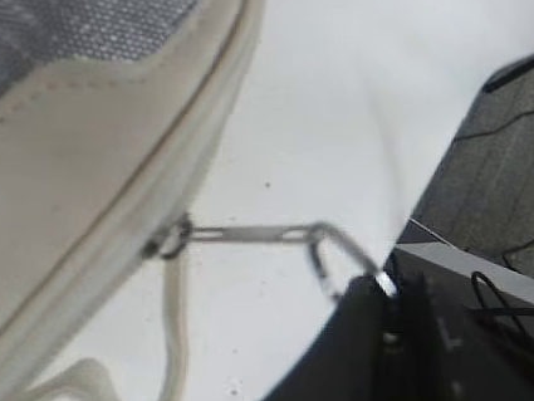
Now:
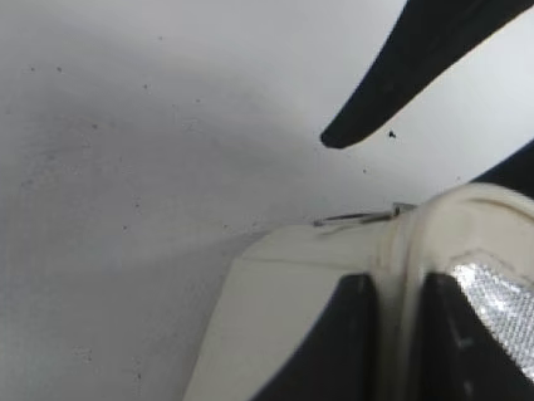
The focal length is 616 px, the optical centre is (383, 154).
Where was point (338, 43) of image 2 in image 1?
out of view
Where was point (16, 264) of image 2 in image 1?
out of view
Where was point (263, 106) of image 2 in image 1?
out of view
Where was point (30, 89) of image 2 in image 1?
out of view
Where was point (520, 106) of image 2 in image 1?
out of view
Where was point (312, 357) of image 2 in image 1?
on the gripper
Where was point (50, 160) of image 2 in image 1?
out of view
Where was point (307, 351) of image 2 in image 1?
on the gripper
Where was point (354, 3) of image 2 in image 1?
out of view
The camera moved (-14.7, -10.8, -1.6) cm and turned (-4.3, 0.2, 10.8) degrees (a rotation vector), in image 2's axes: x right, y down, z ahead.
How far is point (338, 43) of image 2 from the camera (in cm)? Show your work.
Same point in image 1: out of view, so can't triangulate
Estimated depth ≈ 27.5 cm
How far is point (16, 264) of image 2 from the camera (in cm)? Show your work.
Same point in image 1: out of view, so can't triangulate
Estimated depth ≈ 21.6 cm
